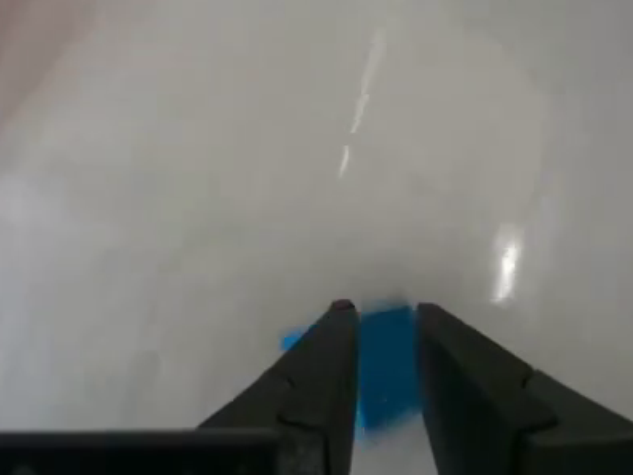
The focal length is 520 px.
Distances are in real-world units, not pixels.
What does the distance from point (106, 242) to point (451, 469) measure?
124mm

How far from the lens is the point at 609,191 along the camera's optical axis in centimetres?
14.3

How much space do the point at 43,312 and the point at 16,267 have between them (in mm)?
17

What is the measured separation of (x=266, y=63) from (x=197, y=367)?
3.74 inches

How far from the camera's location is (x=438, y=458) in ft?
0.284

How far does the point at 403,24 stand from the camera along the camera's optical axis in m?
0.158

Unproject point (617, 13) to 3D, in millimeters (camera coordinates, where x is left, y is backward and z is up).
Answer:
(-90, -149, 67)

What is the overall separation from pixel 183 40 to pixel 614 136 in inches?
5.33

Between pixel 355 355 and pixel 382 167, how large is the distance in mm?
82

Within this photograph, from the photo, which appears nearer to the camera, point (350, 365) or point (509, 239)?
point (350, 365)

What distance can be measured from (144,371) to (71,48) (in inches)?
4.25

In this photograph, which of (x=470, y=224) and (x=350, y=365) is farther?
(x=470, y=224)

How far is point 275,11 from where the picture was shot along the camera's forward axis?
16.4cm

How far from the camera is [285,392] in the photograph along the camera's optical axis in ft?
0.220

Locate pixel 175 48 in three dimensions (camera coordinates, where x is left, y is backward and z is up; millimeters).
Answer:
(45, -168, 61)

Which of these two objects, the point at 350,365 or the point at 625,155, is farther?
the point at 625,155

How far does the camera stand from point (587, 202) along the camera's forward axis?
143mm

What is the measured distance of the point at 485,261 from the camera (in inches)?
5.72

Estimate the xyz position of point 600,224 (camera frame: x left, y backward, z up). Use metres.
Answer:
(-0.080, -0.142, 0.004)

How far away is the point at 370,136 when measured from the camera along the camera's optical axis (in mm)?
155

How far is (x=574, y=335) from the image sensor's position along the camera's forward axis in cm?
13.9
